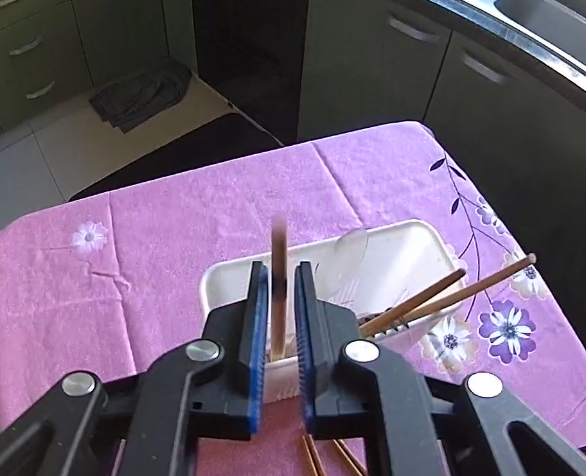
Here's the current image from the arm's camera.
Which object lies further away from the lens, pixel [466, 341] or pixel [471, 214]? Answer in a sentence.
Pixel [471, 214] is farther.
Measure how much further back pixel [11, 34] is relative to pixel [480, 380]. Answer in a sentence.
It's 99.6 centimeters farther away.
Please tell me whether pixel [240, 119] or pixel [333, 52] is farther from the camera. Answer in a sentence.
Pixel [240, 119] is more distant.
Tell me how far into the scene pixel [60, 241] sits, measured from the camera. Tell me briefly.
Around 39.2 centimeters.
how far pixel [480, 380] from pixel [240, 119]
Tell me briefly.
158.8 centimeters
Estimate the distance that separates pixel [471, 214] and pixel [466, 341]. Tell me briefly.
Looks like 16.4 centimeters.
